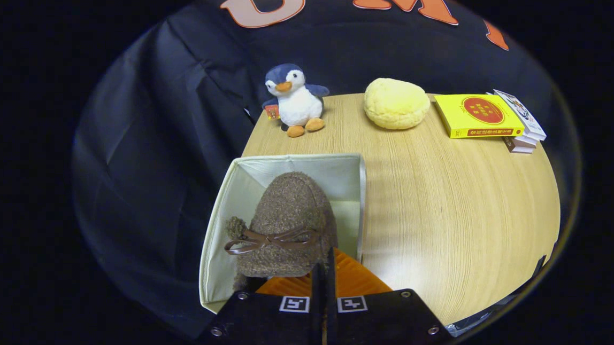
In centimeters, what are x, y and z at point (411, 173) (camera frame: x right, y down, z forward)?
(22.3, 0.0, 33.0)

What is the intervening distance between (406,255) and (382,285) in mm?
240

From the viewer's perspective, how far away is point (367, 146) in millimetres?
404

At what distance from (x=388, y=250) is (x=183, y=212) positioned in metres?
0.775

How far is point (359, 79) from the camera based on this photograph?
53.6 centimetres

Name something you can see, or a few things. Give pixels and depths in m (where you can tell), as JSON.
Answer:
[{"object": "open cream fabric storage box", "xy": [298, 159], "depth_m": 0.229}, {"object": "round yellow bun-shaped cushion", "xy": [396, 104], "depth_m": 0.325}, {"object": "wooden table", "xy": [459, 210], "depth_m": 0.246}, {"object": "yellow book", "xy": [477, 116]}, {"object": "brown fuzzy shoe", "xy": [291, 221]}, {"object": "plush penguin", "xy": [296, 101], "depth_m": 0.420}]

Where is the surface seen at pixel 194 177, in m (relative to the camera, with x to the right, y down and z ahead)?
(-0.543, 0.021, 0.720)

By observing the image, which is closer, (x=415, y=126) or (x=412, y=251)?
(x=412, y=251)

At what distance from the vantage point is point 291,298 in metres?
0.063

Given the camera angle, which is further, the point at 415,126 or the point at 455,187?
the point at 415,126

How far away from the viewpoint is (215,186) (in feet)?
2.804

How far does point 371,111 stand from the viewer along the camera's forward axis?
0.379 m

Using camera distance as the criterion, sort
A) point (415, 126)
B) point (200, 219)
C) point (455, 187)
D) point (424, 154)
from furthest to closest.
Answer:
point (200, 219) > point (415, 126) > point (424, 154) > point (455, 187)

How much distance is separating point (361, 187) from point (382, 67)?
21.72 inches

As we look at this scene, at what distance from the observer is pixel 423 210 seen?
280 mm

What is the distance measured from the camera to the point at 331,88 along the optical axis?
0.616 meters

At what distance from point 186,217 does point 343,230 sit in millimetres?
692

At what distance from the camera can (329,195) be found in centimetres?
30.7
